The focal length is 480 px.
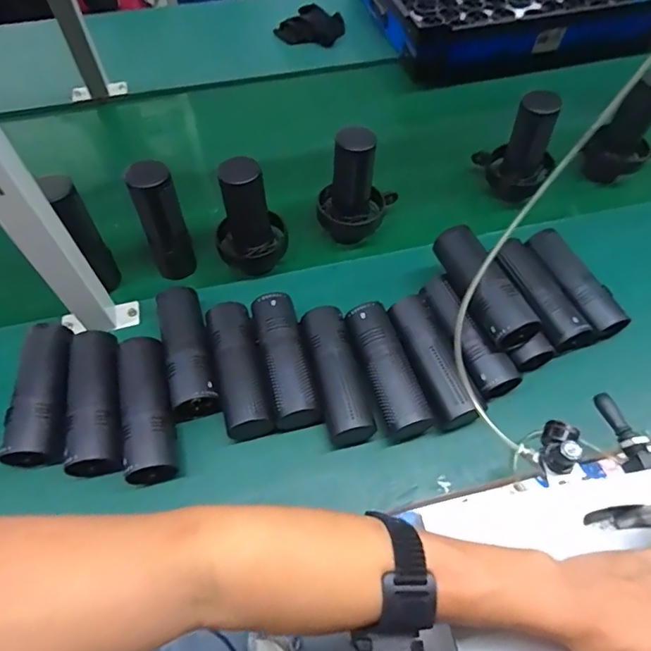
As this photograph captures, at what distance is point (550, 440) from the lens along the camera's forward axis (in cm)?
45.9

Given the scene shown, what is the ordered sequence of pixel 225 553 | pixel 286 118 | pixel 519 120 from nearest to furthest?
pixel 225 553 → pixel 519 120 → pixel 286 118

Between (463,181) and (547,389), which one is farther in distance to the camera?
(463,181)

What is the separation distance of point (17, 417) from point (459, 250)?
553mm

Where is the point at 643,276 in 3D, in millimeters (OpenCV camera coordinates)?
(471, -73, 717)

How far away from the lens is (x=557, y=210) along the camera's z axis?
882 mm

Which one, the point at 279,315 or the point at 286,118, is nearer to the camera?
the point at 279,315

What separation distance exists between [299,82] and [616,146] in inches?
24.05

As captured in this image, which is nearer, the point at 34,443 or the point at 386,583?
the point at 386,583

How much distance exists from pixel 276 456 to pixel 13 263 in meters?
0.54

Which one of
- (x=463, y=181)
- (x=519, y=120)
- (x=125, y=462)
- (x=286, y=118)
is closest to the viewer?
(x=125, y=462)

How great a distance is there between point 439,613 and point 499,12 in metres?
1.24

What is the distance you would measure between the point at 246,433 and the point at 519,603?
1.092ft

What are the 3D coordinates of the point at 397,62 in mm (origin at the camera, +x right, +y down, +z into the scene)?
(149, -542, 997)

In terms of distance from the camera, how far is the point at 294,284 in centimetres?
68.9

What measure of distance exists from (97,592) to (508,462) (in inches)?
17.74

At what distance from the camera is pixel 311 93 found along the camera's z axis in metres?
1.01

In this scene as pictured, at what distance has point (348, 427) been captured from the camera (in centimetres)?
52.4

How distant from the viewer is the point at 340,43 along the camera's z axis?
1101 mm

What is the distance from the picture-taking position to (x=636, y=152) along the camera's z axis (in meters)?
0.78

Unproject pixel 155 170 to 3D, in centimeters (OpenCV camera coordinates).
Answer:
(-20.5, -18.6, 58.2)

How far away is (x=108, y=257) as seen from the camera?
2.188 ft

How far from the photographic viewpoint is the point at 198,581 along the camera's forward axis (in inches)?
10.28
